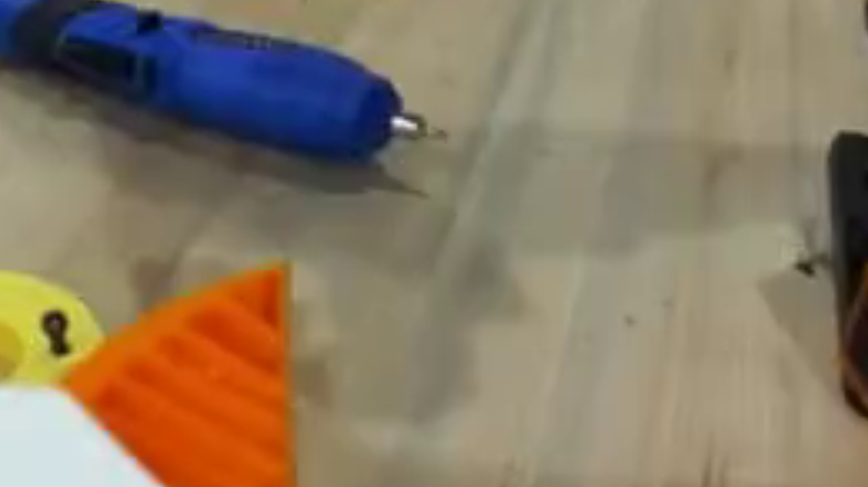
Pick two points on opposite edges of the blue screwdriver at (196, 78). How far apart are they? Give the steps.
Physical span: about 4.2 cm
Edges: (187, 120), (209, 25)
Span in pixels = sqrt((209 - 187)^2 + (120 - 25)^2) = 98 px
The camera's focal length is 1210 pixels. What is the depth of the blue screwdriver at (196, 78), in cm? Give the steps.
Distance from the camera = focal length * physical span / span in pixels = 1210 * 4.2 / 98 = 51.9 cm
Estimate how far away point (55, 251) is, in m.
0.466
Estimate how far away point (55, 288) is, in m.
0.421
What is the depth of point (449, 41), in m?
0.646
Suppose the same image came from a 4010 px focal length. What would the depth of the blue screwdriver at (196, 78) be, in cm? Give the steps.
Distance from the camera = focal length * physical span / span in pixels = 4010 * 4.2 / 98 = 171.9 cm
